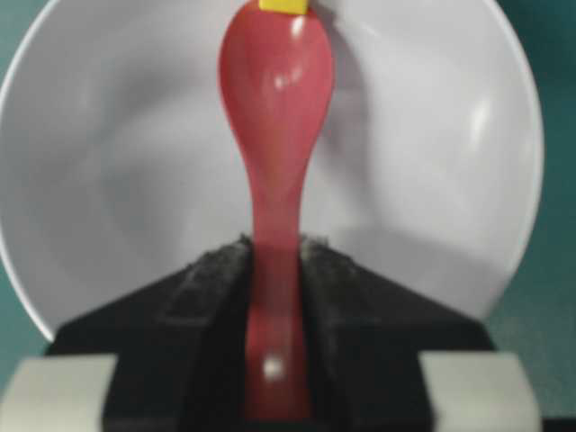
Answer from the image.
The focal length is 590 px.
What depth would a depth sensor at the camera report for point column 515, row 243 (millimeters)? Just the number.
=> 162
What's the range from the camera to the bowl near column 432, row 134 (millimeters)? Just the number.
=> 192
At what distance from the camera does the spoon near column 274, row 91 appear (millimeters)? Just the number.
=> 173
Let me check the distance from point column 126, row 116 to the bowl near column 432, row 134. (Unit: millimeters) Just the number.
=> 107
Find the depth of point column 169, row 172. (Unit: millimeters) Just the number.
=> 224
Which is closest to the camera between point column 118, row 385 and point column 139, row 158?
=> point column 118, row 385
